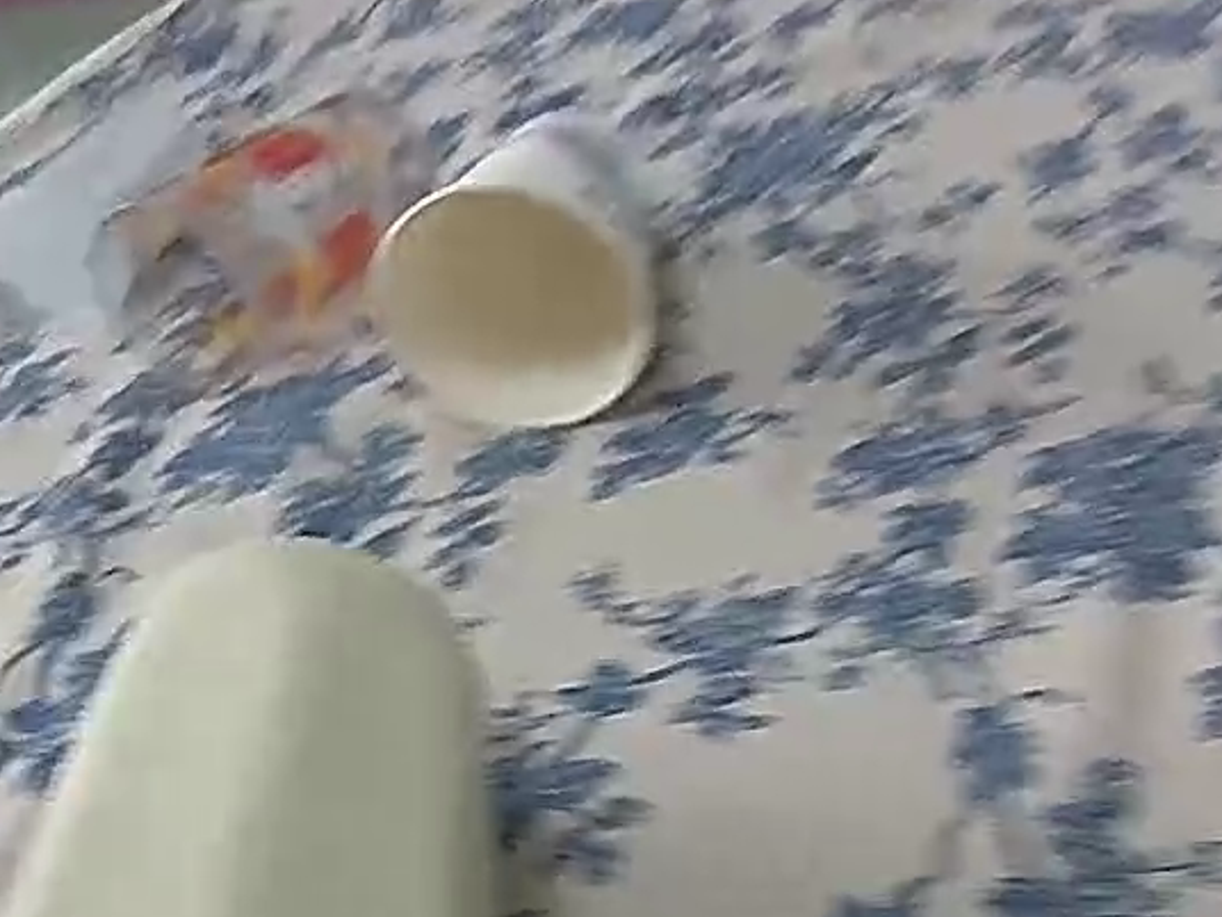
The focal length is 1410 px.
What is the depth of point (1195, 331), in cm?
35.8
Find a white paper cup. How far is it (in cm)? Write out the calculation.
Position in the image: (514, 288)
Opposite edges: (409, 377), (644, 213)
Size in the image = sqrt((644 - 409)**2 + (377 - 213)**2) = 287 px
True size ~ 7.7 cm
Depth = focal length * true size / size in the image = 1410 * 7.7 / 287 = 37.8 cm
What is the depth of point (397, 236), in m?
0.34
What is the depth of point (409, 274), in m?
0.35
